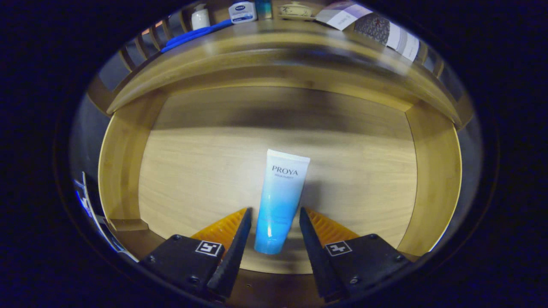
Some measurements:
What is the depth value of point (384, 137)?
5.8 inches
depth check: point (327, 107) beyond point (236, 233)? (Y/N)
Y
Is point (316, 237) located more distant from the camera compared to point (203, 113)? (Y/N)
N
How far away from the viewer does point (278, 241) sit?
4.1 inches
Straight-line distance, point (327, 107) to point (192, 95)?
9.0 inches
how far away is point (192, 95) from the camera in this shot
7.5 inches
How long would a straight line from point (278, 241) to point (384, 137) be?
7.8 inches
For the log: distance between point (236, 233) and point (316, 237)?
2.4 inches
